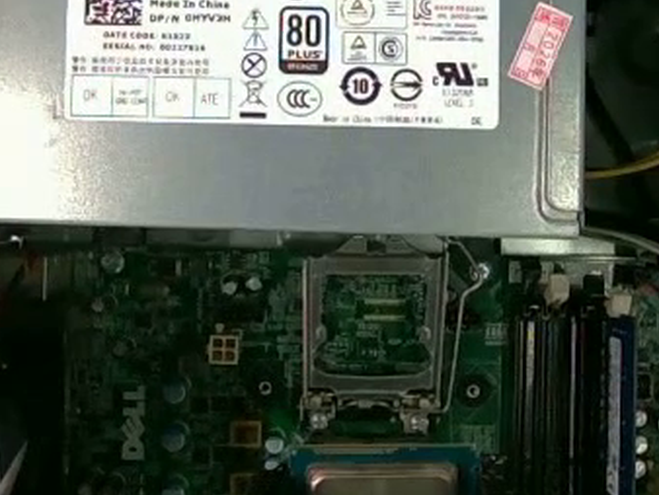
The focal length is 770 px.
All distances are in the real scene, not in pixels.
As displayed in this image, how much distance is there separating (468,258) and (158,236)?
113 millimetres

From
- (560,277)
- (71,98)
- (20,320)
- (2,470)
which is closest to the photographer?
(71,98)

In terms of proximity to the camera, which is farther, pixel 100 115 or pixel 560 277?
pixel 560 277

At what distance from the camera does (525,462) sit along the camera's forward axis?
28.1 cm

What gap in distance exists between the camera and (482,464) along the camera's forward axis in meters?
0.153

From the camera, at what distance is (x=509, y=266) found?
0.930 feet

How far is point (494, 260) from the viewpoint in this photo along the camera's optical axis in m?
0.283

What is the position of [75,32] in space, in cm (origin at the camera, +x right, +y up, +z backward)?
(-4.5, 3.8, -13.5)

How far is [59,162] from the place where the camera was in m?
0.136

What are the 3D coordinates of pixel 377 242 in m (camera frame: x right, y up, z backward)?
(0.016, 0.002, -0.256)

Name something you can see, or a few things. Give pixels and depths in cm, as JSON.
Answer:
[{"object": "large white label", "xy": [283, 12], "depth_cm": 13.6}, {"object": "green motherboard", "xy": [147, 402], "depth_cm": 28.1}, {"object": "small red-and-white sticker", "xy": [552, 43], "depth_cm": 13.8}]

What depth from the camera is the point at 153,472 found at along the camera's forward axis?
0.924ft

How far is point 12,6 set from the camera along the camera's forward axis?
0.135 m

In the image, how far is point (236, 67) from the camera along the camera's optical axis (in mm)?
136

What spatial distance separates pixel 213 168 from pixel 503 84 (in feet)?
0.179

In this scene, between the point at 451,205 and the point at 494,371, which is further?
the point at 494,371

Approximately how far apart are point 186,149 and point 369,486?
7.3 cm

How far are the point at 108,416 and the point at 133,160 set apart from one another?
0.168 meters
